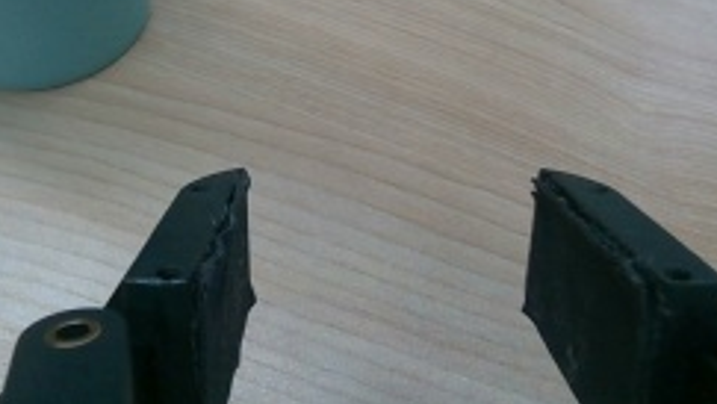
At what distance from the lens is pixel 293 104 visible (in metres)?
0.19

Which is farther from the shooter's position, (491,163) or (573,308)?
(491,163)

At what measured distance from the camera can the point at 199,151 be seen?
0.18 m

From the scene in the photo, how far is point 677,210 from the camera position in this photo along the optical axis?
0.618 feet

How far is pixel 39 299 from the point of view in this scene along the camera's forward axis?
6.03 inches

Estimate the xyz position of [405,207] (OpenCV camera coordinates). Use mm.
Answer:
(13, 2, 179)

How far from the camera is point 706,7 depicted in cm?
23.9

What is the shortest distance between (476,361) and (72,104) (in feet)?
0.44

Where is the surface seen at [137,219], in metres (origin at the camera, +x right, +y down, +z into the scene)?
(-0.058, 0.005, 0.167)

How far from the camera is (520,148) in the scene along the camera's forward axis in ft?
0.64

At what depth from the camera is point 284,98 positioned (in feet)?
0.64

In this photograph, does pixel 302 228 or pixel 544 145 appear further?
pixel 544 145

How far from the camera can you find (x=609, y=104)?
208 mm

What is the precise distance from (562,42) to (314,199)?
0.11 metres

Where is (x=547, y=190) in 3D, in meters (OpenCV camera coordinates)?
(0.029, -0.002, 0.100)

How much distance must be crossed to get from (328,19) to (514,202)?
0.09 metres

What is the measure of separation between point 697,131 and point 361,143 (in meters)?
0.11

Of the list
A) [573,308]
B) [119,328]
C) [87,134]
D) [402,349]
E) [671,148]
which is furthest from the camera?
[671,148]

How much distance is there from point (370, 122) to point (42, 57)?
9.5 centimetres

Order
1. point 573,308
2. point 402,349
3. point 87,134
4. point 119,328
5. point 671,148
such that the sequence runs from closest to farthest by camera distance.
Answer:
point 119,328
point 573,308
point 402,349
point 87,134
point 671,148

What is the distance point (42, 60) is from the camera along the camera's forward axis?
176mm

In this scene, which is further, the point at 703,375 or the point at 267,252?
the point at 267,252
